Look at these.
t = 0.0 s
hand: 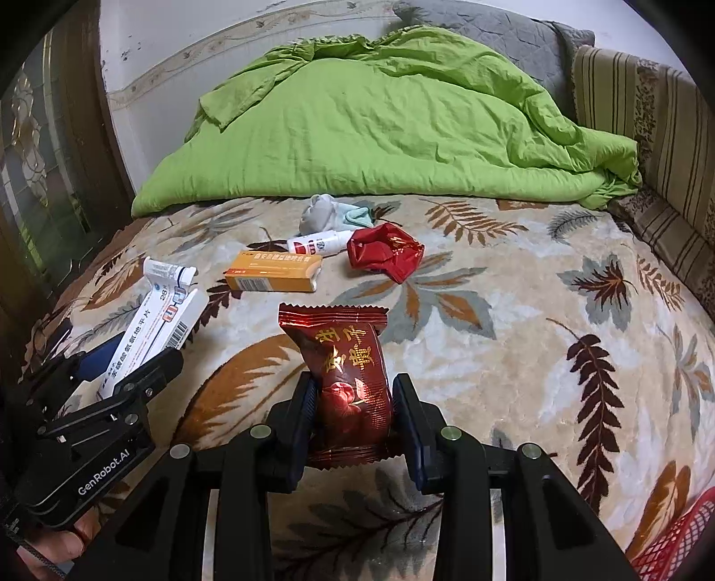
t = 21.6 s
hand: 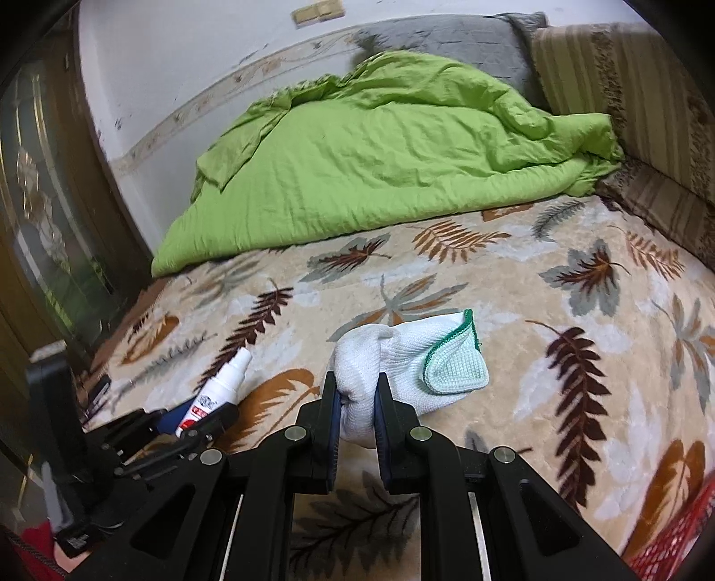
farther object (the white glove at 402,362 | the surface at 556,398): the surface at 556,398
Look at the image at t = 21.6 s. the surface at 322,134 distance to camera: 0.56 m
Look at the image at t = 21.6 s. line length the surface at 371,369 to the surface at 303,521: 0.14 m
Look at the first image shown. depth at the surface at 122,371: 0.13 m
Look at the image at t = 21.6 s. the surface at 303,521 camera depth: 0.15 m
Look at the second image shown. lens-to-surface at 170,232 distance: 0.64 m
